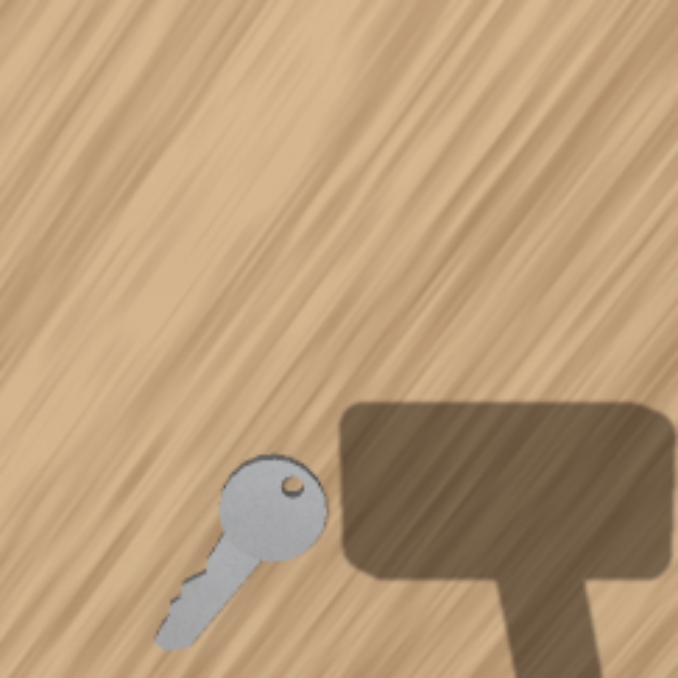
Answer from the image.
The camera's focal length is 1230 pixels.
[request] Is distance camera to the surface at (188, 358) smaller than 12 centimetres? True or false?
[reply] false
[request] Tell me how far into the scene the surface at (447, 115) sits, measured from the camera. I need it in cm. Answer in a sentence.
[reply] The camera sees the surface at (447, 115) at a depth of 20.5 centimetres.
[request] Checking: how far is the key seen at (246, 539) from my camera right now, in cm? Answer in a sentence.
[reply] The key seen at (246, 539) has a depth from the camera of 21.4 centimetres.
[request] What is the depth value of the surface at (258, 171), in cm? Answer in a sentence.
[reply] As far as I can tell, the surface at (258, 171) is 20.6 centimetres from the camera.
[request] So how far away from us is the surface at (221, 606) in this picture, in cm? Answer in a sentence.
[reply] The surface at (221, 606) lies at roughly 21.7 centimetres from the camera.
[request] From the camera, how far is the surface at (149, 224), in cm? Answer in a sentence.
[reply] From the viewpoint of this photo, the surface at (149, 224) is 20.6 centimetres away.
[request] What is the true 3D distance from the surface at (447, 115) to the key seen at (246, 539), in cm? Answer in a sentence.
[reply] The actual distance between the surface at (447, 115) and the key seen at (246, 539) is close to 8.0 centimetres.
